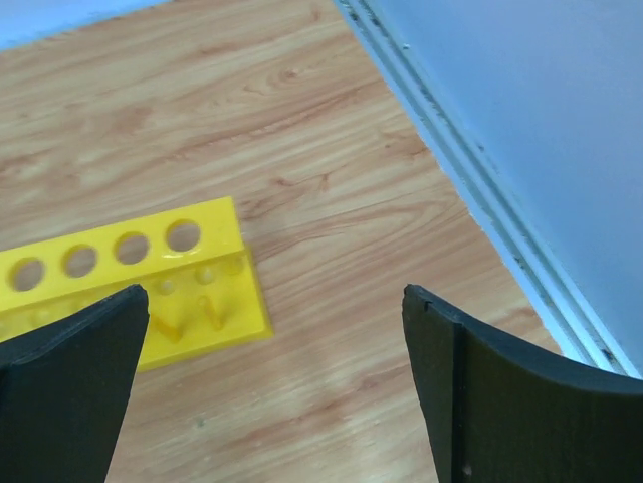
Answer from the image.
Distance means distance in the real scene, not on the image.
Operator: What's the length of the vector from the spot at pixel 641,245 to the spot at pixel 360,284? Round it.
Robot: About 21 centimetres.
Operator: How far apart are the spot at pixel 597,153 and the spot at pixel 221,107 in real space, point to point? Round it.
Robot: About 32 centimetres.
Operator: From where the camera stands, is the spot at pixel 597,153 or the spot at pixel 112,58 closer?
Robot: The spot at pixel 597,153.
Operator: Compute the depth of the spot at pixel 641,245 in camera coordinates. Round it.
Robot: About 34 centimetres.
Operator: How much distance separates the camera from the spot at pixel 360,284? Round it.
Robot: About 35 centimetres.
